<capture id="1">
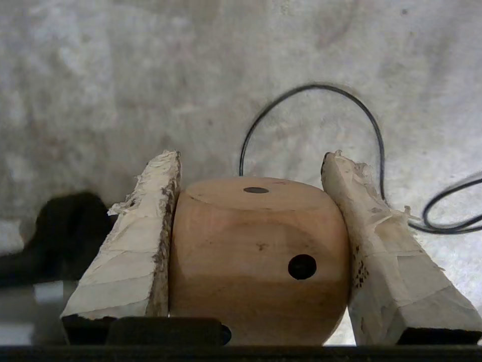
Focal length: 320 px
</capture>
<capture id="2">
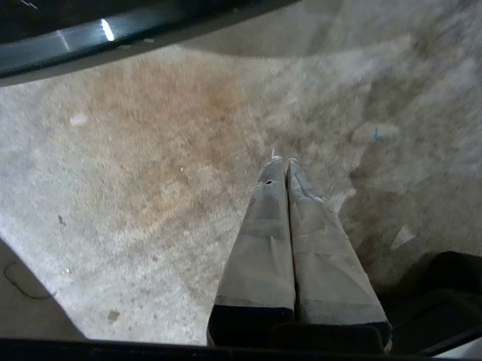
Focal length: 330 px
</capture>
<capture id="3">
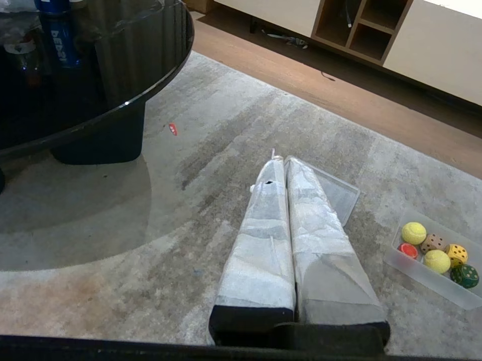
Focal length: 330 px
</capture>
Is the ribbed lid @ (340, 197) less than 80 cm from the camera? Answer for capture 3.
no
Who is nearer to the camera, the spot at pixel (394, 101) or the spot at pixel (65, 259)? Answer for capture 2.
spot at pixel (394, 101)
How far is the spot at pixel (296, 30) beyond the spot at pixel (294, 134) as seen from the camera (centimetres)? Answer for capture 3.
40.7
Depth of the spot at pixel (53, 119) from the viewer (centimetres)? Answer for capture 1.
50.0
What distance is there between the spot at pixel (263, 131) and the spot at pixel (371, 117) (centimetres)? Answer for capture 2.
16.7
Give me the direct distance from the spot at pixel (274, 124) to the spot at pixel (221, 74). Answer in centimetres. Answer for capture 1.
11.0
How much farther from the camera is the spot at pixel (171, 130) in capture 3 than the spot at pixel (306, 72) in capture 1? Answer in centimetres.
69.0
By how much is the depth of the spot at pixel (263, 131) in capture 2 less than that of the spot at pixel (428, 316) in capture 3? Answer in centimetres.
29.1
